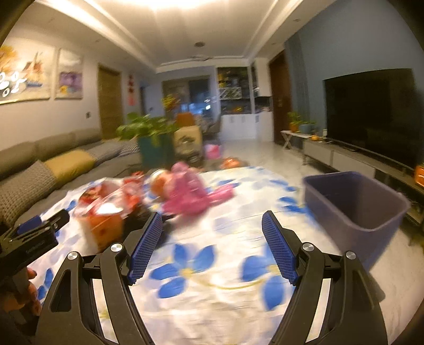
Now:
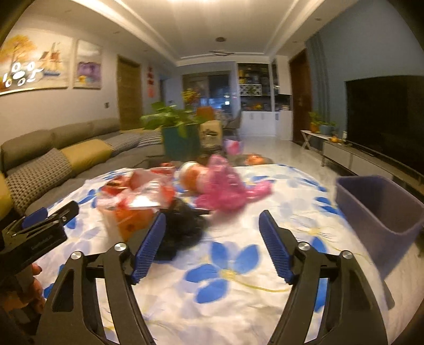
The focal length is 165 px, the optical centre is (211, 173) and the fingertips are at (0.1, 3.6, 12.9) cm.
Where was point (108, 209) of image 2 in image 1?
[82, 217]
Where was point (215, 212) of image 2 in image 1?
[180, 217]
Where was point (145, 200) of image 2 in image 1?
[112, 207]
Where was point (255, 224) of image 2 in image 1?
[215, 226]
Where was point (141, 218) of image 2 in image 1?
[111, 224]
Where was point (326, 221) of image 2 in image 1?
[289, 221]
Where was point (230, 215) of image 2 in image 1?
[193, 218]
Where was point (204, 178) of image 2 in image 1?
[169, 185]
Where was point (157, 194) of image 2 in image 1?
[121, 202]
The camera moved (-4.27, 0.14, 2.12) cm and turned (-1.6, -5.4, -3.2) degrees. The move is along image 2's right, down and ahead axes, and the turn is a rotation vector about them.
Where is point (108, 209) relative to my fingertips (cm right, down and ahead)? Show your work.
In image 1: (82, 217)
Lens distortion: too large to triangulate
Depth ≈ 19.6 cm
Right of the camera ≈ -14.6 cm
Down from the camera ≈ 5.1 cm
From the fingertips = (right, down, depth) - fingertips = (-14.6, 5.1, 19.6) - (0.1, 3.6, 12.9) = (-14.7, 1.5, 6.7) cm
Would closing now pinch that exact spot? no
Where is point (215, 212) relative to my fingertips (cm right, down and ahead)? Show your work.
In image 1: (180, 217)
Lens distortion: too large to triangulate
Depth ≈ 29.3 cm
Right of the camera ≈ 0.7 cm
Down from the camera ≈ 7.1 cm
From the fingertips = (right, down, depth) - fingertips = (0.7, 7.1, 29.3) - (0.1, 3.6, 12.9) = (0.6, 3.5, 16.4) cm
Would closing now pinch that exact spot? no
